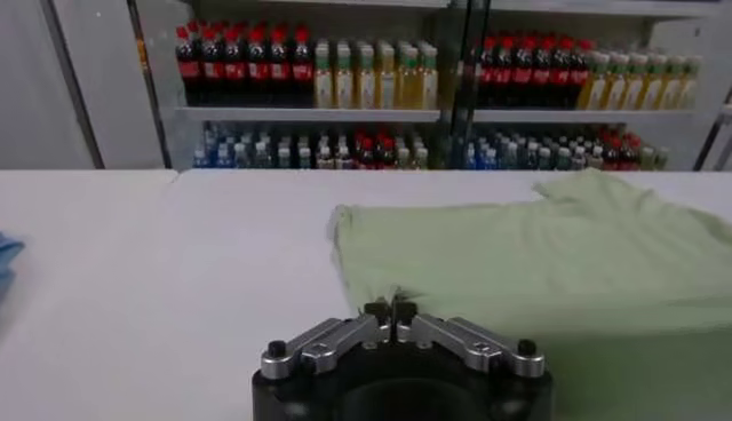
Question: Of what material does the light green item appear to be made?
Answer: Soft fabric

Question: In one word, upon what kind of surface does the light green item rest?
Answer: Table

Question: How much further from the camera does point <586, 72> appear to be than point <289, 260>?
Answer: 91.3 cm

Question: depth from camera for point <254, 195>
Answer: 55.1 cm

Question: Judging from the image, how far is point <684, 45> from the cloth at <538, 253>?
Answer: 167.5 cm

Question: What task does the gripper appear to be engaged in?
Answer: The gripper appears to be handling or folding a light green piece of cloth.

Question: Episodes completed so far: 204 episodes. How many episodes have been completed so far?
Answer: 204 episodes

